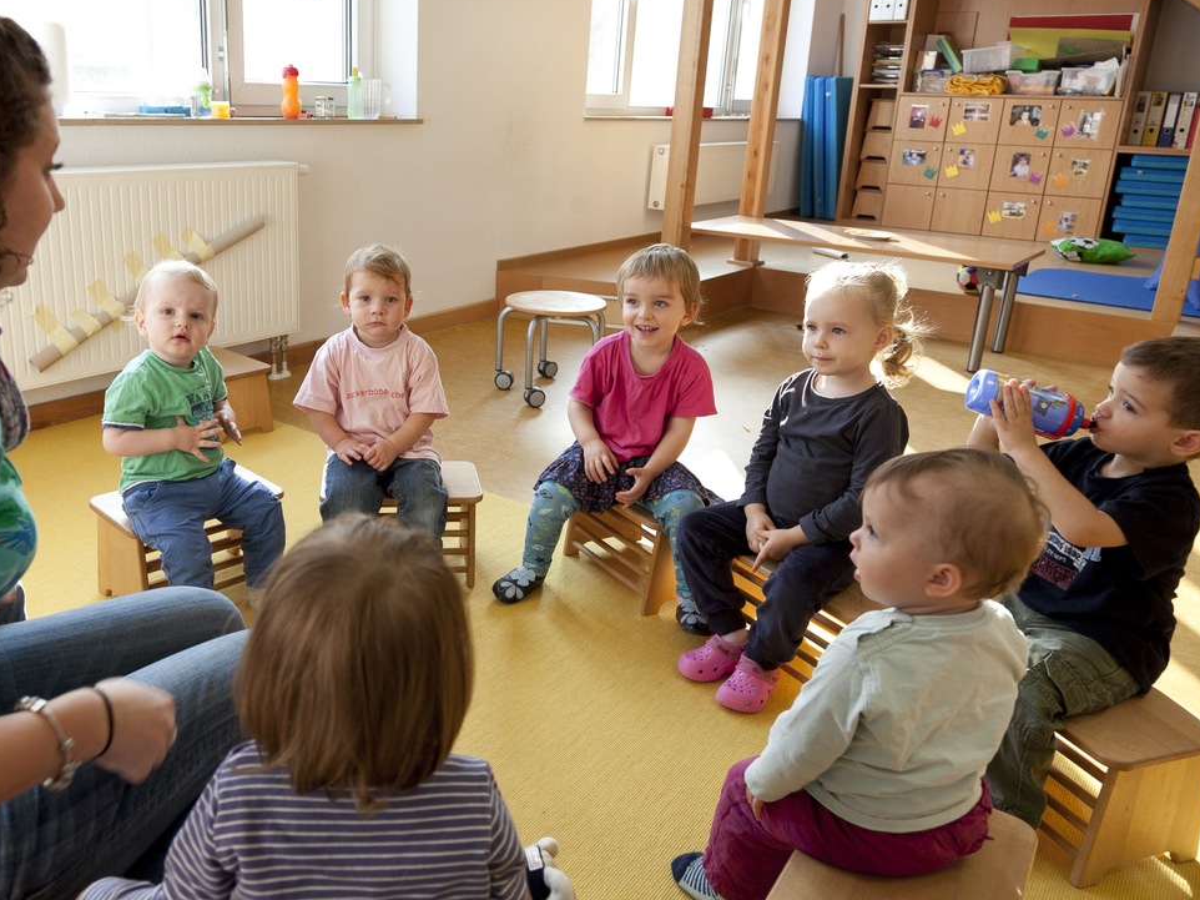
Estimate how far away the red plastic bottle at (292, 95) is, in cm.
360.7
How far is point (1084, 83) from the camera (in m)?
5.816
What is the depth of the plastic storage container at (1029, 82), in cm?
598.4
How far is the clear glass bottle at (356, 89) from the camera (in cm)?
387.3
